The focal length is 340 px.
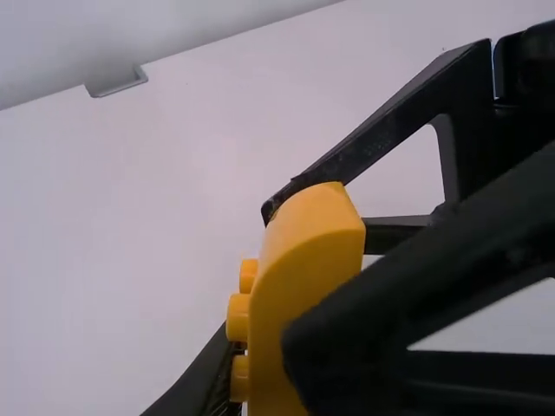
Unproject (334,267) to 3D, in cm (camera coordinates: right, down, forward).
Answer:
(0.9, 1.0, 6.1)

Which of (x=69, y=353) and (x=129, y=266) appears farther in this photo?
(x=129, y=266)

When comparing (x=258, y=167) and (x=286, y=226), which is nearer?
(x=286, y=226)

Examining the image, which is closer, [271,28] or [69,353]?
[69,353]

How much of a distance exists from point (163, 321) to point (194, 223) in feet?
0.292

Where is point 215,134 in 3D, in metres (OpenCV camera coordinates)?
(-0.074, -0.082, 0.362)

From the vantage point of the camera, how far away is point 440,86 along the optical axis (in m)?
0.092

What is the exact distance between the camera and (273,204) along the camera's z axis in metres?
0.093

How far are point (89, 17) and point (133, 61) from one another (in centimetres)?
6.9

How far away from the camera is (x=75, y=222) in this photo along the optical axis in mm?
298

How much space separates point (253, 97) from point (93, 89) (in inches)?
7.33

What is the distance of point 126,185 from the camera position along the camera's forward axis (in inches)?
12.65

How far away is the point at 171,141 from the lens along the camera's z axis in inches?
13.87

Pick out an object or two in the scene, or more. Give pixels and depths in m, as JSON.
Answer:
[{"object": "yellow plastic block", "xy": [303, 261], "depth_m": 0.060}]

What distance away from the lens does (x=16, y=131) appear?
1.123 feet

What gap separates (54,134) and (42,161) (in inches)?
1.39

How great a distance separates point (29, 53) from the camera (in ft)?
1.154

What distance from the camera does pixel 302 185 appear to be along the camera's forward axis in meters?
0.095
